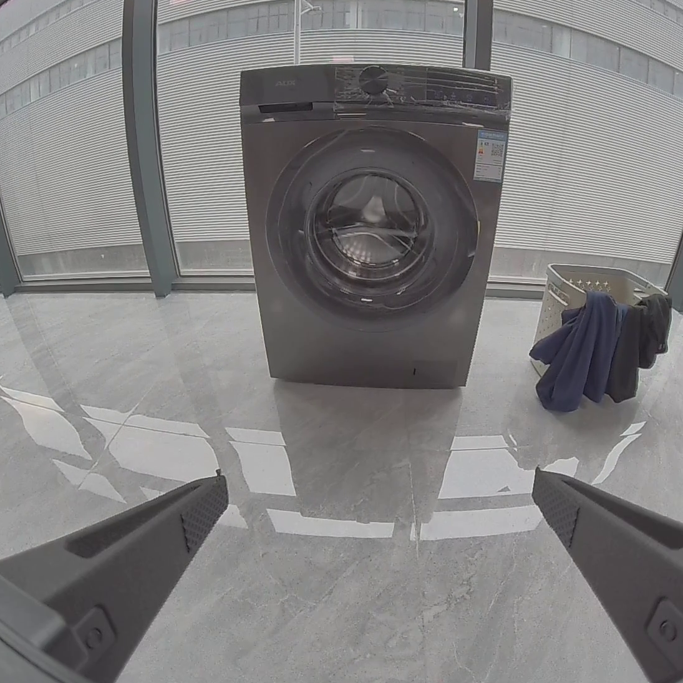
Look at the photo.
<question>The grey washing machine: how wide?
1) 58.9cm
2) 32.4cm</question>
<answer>1</answer>
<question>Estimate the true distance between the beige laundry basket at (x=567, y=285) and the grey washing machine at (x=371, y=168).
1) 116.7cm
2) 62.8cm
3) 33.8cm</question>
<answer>2</answer>
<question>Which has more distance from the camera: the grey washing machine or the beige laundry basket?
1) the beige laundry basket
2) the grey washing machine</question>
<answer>1</answer>
